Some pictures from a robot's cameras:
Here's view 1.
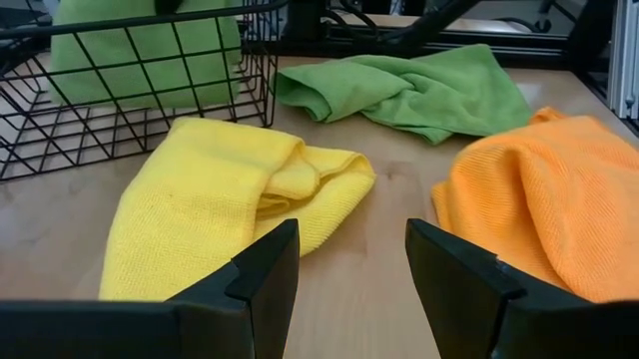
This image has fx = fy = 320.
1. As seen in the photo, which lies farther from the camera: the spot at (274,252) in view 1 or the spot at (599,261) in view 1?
the spot at (599,261) in view 1
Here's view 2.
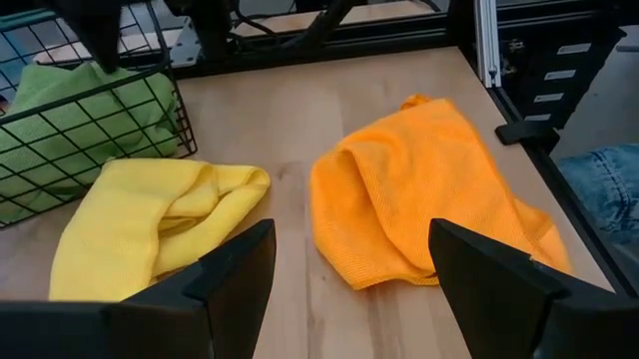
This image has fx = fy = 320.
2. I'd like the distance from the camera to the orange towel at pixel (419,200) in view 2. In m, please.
0.287 m
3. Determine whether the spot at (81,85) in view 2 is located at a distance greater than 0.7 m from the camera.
no
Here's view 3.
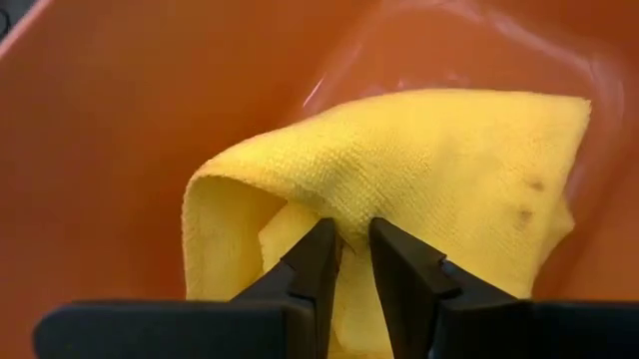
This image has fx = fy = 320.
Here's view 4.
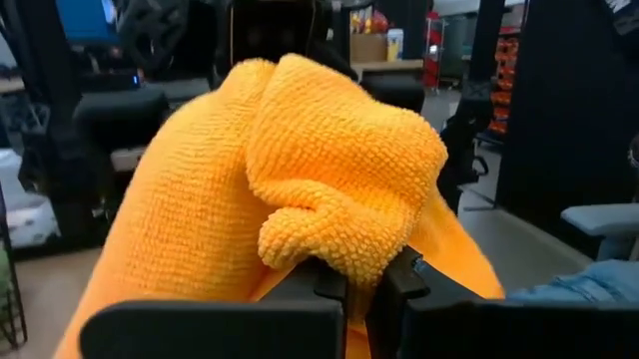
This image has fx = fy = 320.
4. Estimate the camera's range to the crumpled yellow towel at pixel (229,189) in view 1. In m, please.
0.210 m
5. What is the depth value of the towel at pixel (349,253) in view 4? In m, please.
0.073 m
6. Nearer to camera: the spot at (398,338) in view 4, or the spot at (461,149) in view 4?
the spot at (398,338) in view 4
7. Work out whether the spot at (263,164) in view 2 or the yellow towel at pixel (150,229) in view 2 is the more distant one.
the spot at (263,164) in view 2
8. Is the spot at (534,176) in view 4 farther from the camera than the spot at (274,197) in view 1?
yes
